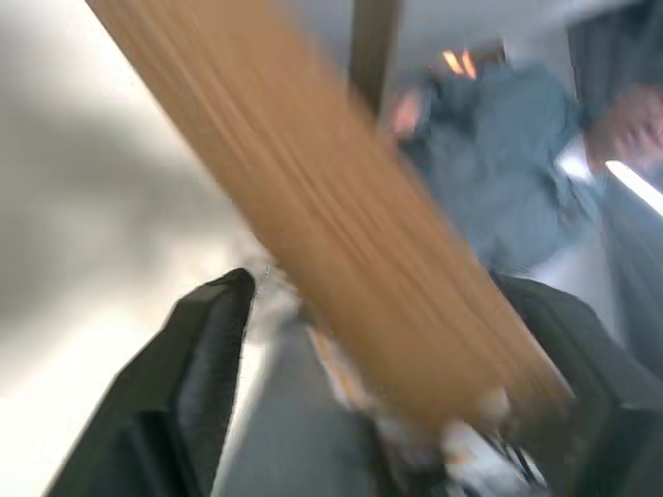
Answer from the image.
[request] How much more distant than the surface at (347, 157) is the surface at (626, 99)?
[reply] about 0.748 meters
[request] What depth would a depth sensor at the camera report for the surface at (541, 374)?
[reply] about 0.068 meters
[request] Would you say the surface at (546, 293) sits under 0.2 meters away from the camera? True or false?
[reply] true
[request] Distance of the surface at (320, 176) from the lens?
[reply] about 0.081 meters
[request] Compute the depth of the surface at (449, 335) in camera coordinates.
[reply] about 0.072 meters
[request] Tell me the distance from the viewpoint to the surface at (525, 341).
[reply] about 0.069 meters
